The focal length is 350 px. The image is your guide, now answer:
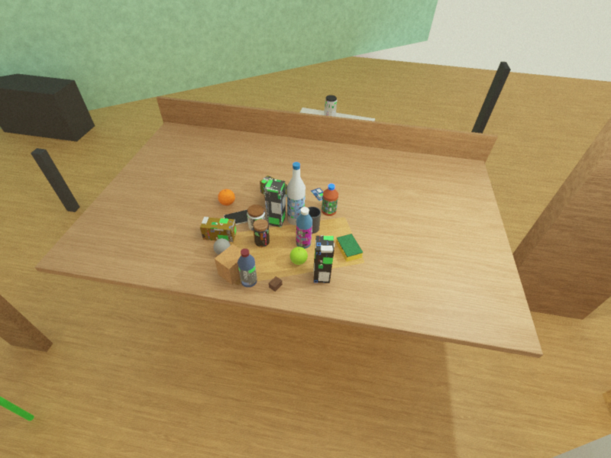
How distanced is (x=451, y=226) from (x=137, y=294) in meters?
1.943

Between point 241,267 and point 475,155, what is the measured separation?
1.452m

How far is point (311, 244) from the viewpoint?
4.834 feet

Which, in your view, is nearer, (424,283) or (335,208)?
(424,283)

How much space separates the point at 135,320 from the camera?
215.2cm

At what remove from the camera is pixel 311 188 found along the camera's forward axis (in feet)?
5.661

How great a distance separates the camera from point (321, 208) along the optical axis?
1.598 metres

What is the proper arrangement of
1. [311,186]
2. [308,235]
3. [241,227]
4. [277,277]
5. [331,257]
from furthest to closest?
1. [311,186]
2. [241,227]
3. [308,235]
4. [277,277]
5. [331,257]

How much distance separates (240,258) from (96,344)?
1400mm

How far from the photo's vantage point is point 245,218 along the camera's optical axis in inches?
61.29

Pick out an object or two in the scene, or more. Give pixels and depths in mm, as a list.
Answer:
- sponge [349, 247]: 1419 mm
- bottle [330, 201]: 1530 mm
- box [218, 229]: 1419 mm

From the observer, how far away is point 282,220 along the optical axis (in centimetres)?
152.5

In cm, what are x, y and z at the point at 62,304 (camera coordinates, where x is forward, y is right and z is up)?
(221.6, -154.0, -47.6)

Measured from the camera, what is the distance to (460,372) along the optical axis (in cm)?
199.1

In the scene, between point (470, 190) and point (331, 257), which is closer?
point (331, 257)

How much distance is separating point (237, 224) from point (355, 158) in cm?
77.8

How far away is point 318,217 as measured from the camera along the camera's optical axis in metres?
1.463

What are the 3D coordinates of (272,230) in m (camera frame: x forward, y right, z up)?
(1.524, -0.145, -0.005)
